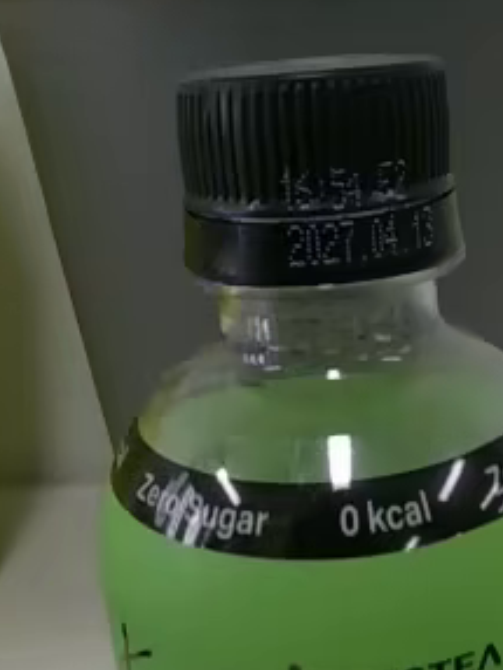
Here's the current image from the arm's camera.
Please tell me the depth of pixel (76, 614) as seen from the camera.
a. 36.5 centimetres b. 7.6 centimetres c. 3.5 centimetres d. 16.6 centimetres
a
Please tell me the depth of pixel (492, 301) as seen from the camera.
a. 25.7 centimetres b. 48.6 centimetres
a
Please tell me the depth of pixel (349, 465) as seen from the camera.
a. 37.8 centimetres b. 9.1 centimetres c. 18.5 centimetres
b
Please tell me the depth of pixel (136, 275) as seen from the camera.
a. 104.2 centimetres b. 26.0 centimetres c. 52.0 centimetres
b
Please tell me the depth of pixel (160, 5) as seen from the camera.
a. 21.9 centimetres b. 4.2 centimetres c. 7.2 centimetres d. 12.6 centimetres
a
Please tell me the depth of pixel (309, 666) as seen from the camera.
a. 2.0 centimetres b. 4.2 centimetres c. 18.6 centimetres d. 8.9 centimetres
d
